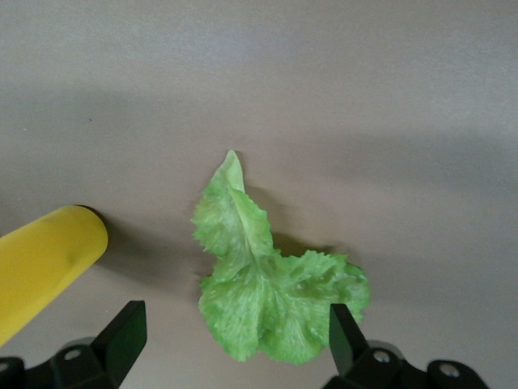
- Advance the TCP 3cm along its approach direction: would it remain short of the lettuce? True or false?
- True.
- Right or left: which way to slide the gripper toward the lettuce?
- Right.
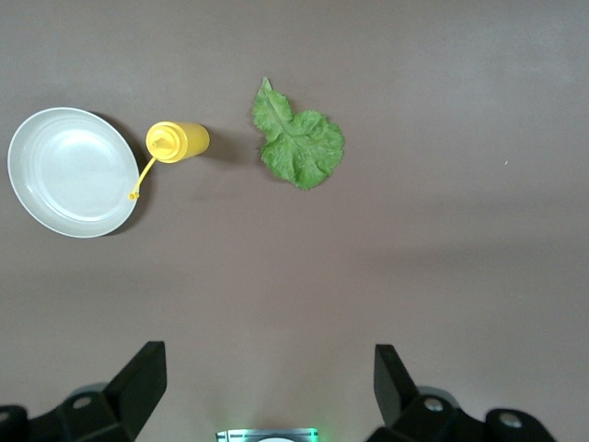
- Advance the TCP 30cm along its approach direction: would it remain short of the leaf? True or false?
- True.
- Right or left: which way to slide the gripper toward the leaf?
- Right.
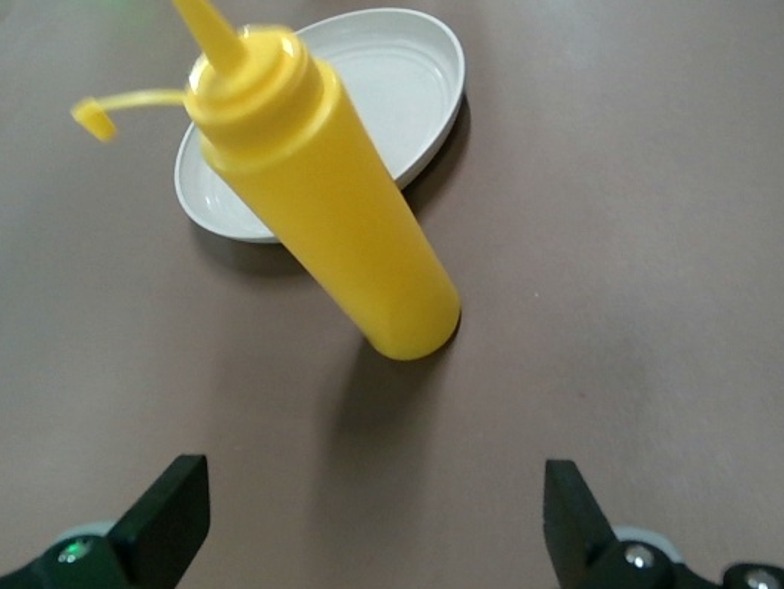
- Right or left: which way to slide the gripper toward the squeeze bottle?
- Left.
